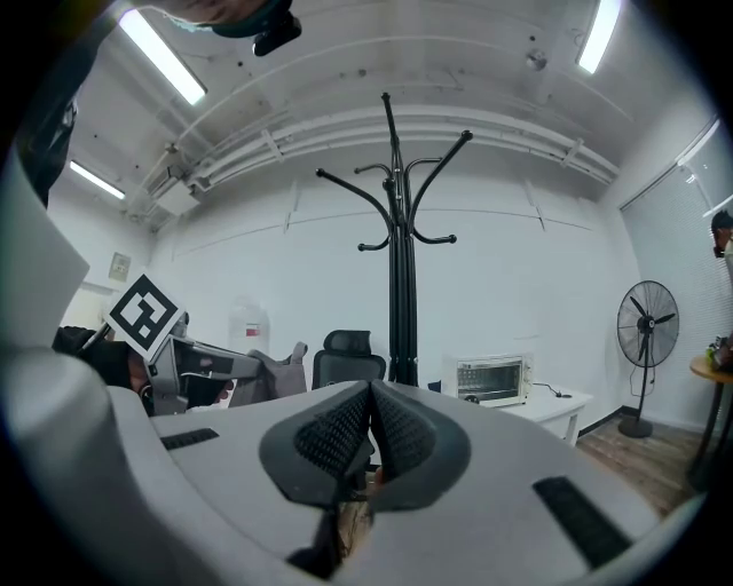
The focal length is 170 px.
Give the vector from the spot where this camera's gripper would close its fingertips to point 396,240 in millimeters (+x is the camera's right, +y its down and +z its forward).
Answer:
(63, -166, 244)

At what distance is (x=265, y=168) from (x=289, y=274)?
1.820 meters

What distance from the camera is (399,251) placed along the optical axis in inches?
13.50

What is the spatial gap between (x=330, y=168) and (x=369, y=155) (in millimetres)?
477

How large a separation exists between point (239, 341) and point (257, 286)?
1.854ft

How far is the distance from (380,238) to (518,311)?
4.156 feet

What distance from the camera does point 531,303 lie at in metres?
1.098

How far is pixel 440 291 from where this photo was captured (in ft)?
4.113

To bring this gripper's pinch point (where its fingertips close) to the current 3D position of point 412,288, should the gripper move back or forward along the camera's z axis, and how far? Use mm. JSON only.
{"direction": "forward", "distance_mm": 219}

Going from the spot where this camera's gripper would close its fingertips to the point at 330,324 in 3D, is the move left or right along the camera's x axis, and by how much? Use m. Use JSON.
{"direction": "left", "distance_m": 0.303}

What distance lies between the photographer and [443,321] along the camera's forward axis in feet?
3.957

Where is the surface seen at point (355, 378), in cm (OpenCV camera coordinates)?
(-8.9, 52.4, 102.4)

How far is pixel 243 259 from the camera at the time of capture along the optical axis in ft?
5.355

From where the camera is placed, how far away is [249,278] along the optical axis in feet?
5.134

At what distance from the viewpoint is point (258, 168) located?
1956 mm

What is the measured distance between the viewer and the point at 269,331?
1417mm

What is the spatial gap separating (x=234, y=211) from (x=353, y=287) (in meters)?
2.054

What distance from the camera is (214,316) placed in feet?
5.124

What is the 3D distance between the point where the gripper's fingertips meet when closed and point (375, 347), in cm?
119.5

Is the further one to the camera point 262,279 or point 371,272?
point 262,279

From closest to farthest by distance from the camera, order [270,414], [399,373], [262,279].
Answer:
[270,414]
[399,373]
[262,279]

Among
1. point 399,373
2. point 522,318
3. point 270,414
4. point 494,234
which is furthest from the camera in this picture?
point 494,234

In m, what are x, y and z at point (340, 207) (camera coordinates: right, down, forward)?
(-0.280, -0.842, 1.561)

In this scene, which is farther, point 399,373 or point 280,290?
point 280,290

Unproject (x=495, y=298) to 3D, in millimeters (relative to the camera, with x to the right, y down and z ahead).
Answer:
(966, 26, 1168)

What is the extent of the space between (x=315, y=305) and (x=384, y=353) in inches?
26.37
